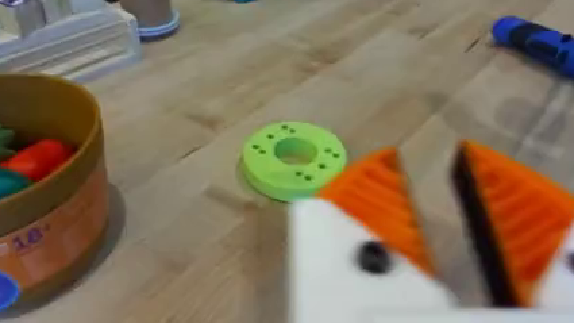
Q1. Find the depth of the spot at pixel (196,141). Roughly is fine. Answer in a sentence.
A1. The spot at pixel (196,141) sits 45 cm from the camera.

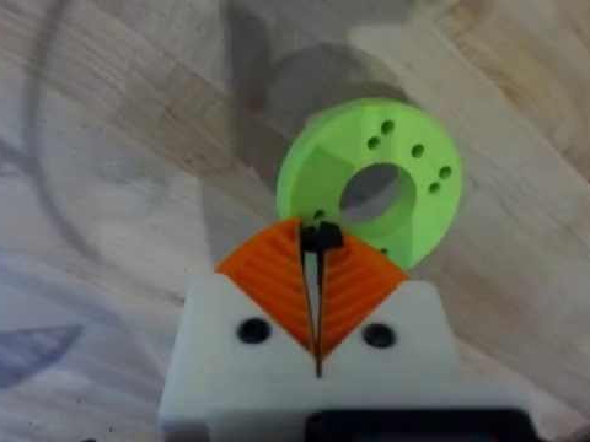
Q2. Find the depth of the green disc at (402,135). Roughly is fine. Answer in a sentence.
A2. The green disc at (402,135) sits 19 cm from the camera.

